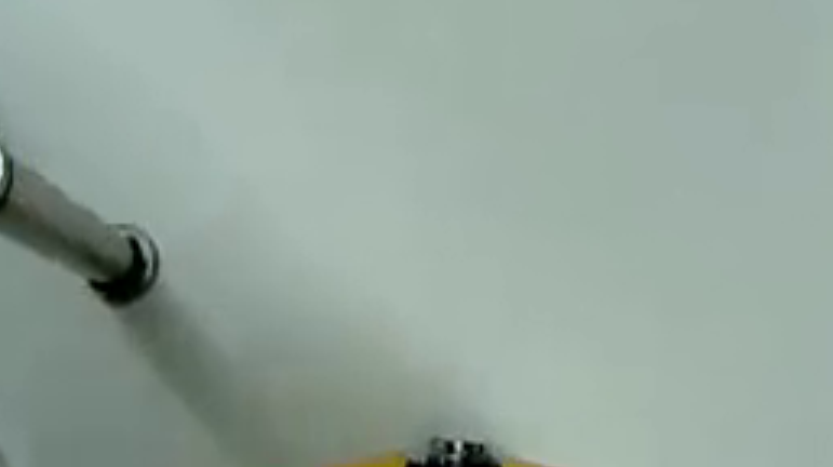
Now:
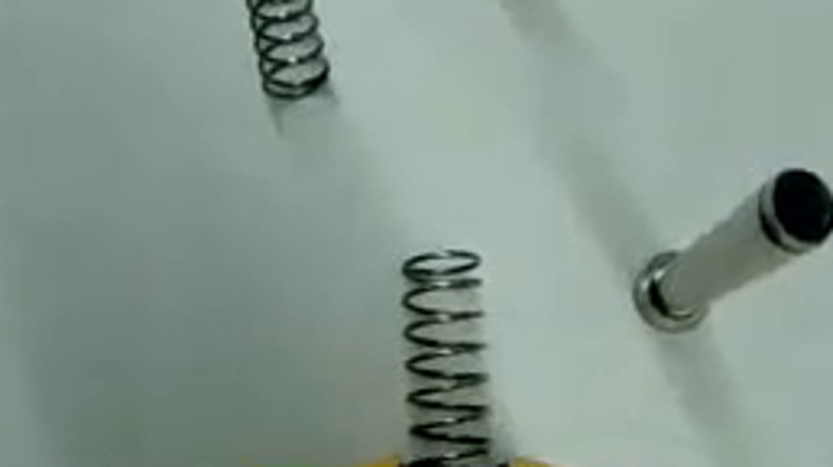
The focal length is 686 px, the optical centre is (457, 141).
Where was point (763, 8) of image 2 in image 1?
[476, 249]
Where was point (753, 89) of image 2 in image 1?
[484, 378]
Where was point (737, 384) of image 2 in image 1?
out of view
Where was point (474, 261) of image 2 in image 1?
out of view
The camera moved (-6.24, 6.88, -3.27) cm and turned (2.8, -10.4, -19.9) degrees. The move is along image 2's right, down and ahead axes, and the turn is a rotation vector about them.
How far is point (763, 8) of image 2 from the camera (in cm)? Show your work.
Match in image 1: (476, 249)
Lens distortion: too large to triangulate
Depth by eye ≈ 16.8 cm
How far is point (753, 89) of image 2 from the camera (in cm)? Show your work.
Match in image 1: (484, 378)
Lens distortion: too large to triangulate
Depth by eye ≈ 15.8 cm
